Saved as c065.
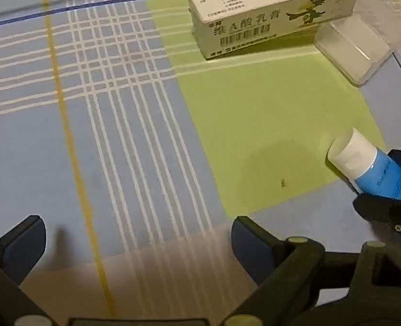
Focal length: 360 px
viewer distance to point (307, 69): 27 centimeters
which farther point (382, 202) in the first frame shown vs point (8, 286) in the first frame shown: point (382, 202) in the first frame shown
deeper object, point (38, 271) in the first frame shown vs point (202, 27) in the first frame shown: point (202, 27) in the first frame shown
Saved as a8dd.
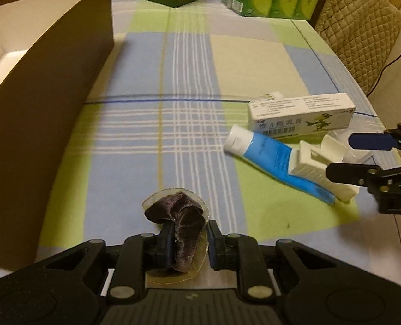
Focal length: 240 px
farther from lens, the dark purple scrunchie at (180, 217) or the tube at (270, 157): the tube
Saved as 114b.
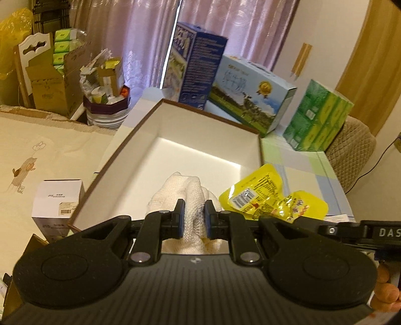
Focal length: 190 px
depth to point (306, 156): 63 centimeters
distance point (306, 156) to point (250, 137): 36 centimeters
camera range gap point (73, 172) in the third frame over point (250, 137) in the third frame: 20 centimeters
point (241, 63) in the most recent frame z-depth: 56 centimeters
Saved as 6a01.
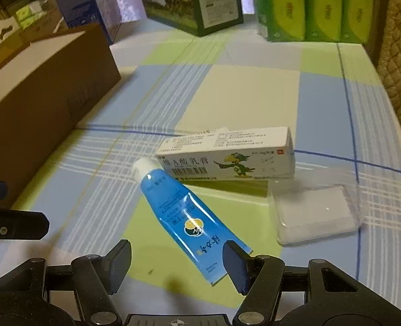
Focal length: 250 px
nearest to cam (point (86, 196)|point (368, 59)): point (86, 196)
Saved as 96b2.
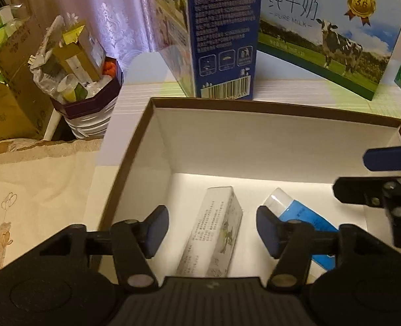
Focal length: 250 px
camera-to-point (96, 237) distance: 9 centimeters
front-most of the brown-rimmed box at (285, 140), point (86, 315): point (86, 315)
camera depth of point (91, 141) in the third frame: 78 centimeters
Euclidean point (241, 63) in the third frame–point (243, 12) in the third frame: 94 centimeters
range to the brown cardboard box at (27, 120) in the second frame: 14 centimeters
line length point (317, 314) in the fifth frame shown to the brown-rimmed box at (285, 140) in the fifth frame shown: 19 centimeters
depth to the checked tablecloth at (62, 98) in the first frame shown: 21 centimeters
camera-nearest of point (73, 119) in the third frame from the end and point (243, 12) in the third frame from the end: point (73, 119) in the third frame from the end
